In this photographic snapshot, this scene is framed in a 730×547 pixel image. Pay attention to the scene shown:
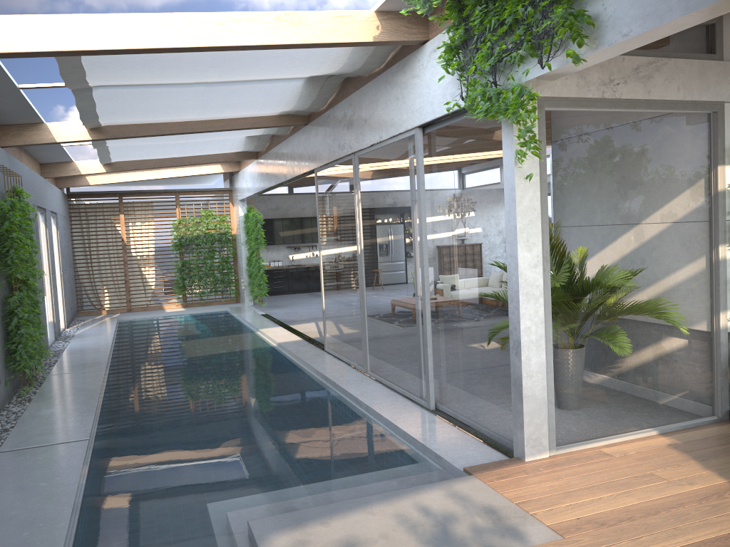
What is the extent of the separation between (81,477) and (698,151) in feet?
18.3

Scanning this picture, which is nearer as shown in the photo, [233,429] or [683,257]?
[683,257]

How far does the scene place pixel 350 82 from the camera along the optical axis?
7677 millimetres

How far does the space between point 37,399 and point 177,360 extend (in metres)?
2.57

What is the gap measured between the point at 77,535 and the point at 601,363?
3895mm

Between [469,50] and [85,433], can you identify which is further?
[85,433]

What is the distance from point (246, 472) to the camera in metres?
4.95

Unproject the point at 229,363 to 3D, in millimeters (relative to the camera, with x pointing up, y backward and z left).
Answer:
(-1327, -9300, 1987)

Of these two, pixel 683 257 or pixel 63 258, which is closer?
pixel 683 257

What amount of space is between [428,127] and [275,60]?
162 cm

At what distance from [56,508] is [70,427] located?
204cm

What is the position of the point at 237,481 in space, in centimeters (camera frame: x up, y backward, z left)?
(-157, -479, 96)

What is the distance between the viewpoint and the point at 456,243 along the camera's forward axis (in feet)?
18.4

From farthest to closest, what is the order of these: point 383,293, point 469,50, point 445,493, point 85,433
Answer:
point 383,293 → point 85,433 → point 469,50 → point 445,493

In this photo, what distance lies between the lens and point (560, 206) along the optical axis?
4.72 metres

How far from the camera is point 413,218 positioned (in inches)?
245

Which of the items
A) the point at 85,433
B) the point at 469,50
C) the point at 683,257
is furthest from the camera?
the point at 85,433

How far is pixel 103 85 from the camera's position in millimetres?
6780

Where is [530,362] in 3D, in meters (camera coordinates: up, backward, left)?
(-0.65, -4.62, -1.21)

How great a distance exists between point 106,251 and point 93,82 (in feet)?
37.5

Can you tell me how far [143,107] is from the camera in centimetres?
762

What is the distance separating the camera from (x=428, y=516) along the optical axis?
3.85 metres

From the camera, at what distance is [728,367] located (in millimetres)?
5311
